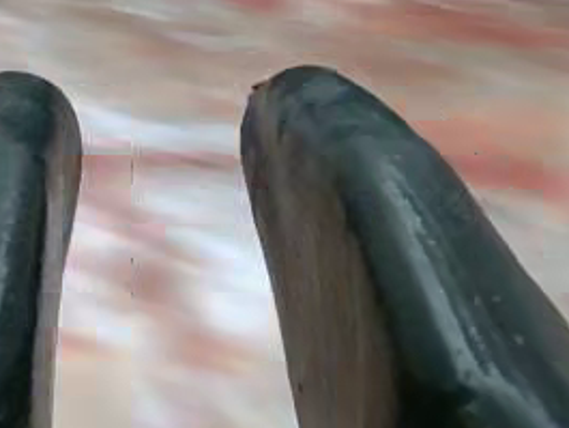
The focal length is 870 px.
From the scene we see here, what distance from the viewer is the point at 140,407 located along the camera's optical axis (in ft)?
0.812

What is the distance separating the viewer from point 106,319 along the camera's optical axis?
0.279 metres

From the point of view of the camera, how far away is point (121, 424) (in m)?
0.240

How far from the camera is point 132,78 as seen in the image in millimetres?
473

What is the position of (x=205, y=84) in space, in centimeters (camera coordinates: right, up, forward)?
(-4.4, 7.1, 47.5)

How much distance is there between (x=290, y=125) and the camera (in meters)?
0.088

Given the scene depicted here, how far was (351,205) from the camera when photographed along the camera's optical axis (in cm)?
7.2

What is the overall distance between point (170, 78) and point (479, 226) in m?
0.424

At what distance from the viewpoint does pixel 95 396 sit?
9.79 inches

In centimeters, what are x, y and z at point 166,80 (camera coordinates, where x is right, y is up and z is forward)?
(-6.5, 7.4, 47.5)

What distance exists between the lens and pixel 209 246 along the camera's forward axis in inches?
12.85

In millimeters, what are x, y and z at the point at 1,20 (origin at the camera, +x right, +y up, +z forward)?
(-187, 128, 550)

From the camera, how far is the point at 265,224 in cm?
10.0
